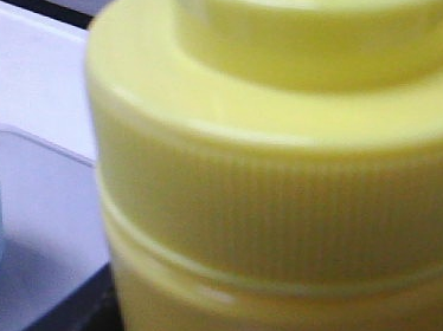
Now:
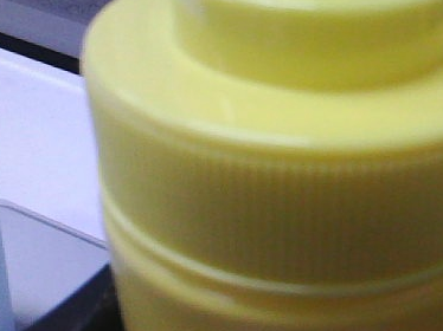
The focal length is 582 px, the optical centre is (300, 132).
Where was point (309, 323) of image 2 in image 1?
moved
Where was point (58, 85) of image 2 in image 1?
[83, 42]
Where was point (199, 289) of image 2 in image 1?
moved
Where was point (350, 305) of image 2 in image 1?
moved
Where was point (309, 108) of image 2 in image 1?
moved
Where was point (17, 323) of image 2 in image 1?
[6, 237]
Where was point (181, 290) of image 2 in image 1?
moved
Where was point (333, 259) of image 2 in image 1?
moved
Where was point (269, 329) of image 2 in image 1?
moved
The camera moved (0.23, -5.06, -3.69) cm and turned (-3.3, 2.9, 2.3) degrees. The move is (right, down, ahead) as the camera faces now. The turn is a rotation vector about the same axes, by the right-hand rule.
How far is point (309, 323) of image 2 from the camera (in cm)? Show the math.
In image 1: it moved, so can't triangulate
Depth ≈ 6.7 cm
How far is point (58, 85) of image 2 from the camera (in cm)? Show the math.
In image 1: (83, 42)
Lens distortion: small
Corrected for the turn = (83, 42) rotated by (3.3, -2.9, -2.3) degrees = (42, 15)
Parallax in y = 15 − 85 = -70 px
Pixels from centre = 15 − 132 = -117 px
Depth = (focal length × move down − pixels from centre × move ahead) ÷ parallax = (582 × (-5.06) − (-117) × (-3.69)) ÷ (-70) = (-2944.92 − 431.73) ÷ (-70) = -3376.65 ÷ (-70) = 48.2 cm
